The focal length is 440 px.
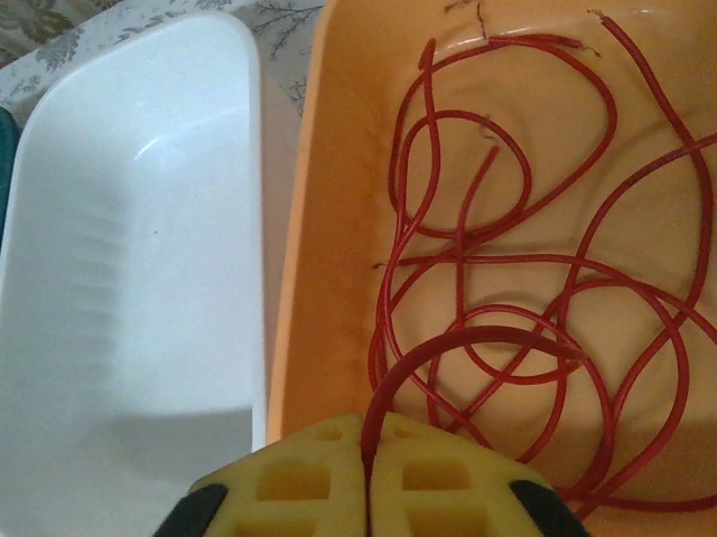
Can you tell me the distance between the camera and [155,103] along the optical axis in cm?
25.9

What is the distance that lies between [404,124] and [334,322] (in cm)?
10.9

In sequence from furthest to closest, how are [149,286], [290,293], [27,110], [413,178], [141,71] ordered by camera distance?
[27,110] → [149,286] → [141,71] → [413,178] → [290,293]

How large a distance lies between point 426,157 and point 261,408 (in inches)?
5.46

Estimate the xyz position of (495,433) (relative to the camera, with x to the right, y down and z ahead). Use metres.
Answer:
(0.055, 0.067, 0.177)

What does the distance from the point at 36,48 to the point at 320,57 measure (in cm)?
38.7

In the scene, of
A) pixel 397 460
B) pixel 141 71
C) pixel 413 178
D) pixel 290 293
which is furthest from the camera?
pixel 141 71

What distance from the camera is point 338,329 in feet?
0.59

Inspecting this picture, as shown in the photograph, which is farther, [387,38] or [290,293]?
[387,38]

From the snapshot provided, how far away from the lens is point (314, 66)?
0.17 metres

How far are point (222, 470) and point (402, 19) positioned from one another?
195mm

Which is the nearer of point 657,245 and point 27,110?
point 657,245

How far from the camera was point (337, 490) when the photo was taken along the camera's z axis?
0.205 ft

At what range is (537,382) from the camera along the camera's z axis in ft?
0.57

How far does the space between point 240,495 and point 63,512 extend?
21.1 centimetres

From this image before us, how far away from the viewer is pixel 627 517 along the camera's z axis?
0.509 ft

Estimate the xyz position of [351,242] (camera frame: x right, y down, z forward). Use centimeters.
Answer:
(-0.5, -1.1, 19.0)

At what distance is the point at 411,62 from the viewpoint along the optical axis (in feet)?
0.70

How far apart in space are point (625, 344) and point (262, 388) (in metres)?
0.14

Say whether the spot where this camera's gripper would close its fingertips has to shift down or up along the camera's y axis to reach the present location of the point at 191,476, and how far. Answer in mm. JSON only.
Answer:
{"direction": "down", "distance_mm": 75}

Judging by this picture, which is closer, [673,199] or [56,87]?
[673,199]

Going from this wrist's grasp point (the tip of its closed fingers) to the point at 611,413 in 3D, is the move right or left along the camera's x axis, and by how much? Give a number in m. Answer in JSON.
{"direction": "right", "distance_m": 0.092}

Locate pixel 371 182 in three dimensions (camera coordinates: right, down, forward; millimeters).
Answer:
(5, -40, 208)

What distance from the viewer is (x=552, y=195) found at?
0.19 m

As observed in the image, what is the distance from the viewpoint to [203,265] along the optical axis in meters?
0.26

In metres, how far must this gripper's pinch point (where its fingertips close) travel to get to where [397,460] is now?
0.02

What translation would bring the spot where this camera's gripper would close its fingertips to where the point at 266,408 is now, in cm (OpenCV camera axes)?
(-3.4, 1.3, 5.7)
